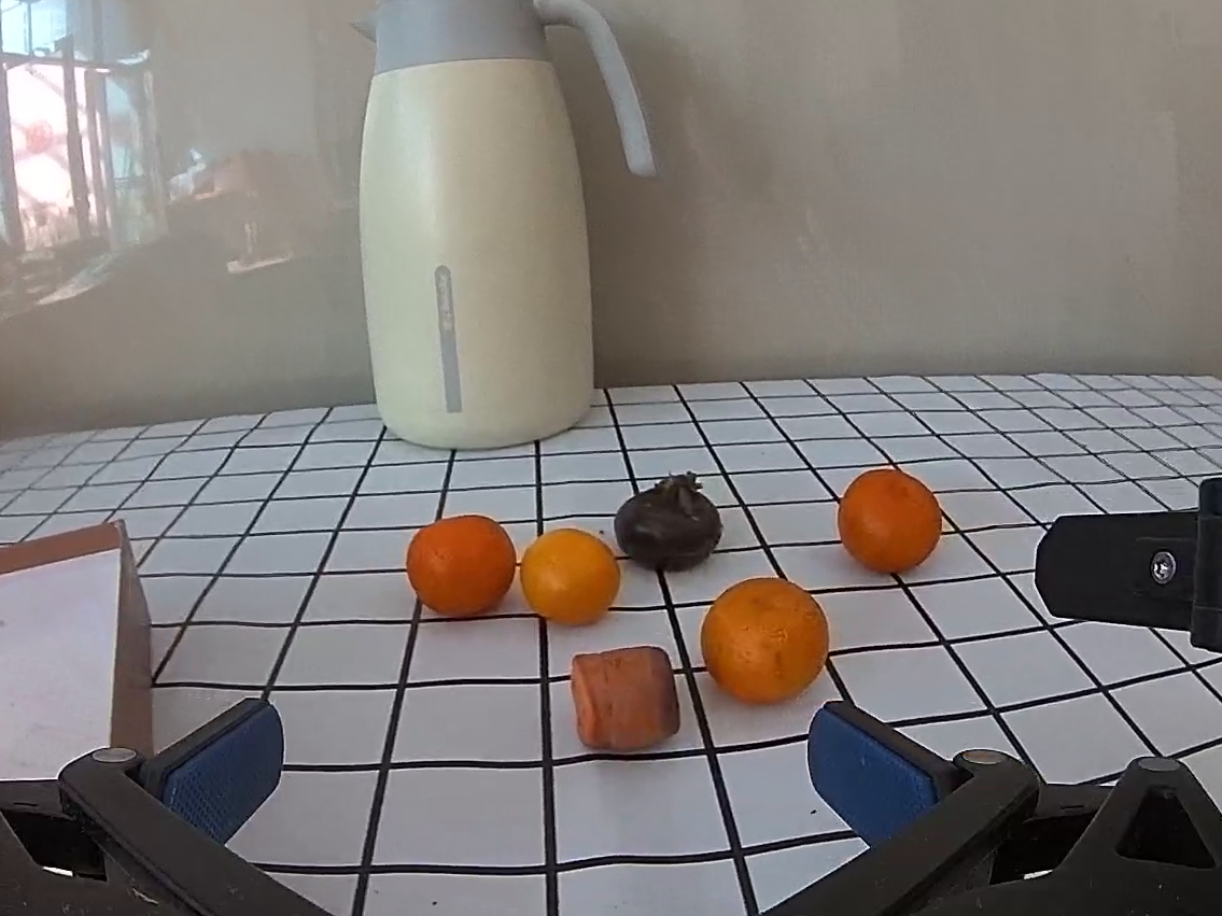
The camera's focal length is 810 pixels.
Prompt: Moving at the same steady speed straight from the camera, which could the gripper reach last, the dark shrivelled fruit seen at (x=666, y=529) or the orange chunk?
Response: The dark shrivelled fruit

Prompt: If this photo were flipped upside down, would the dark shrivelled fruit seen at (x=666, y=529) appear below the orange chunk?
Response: Yes

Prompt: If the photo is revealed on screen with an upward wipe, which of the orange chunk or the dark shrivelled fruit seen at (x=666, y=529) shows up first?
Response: The orange chunk

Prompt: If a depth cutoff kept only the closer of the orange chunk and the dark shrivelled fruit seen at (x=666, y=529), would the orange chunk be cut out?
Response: No

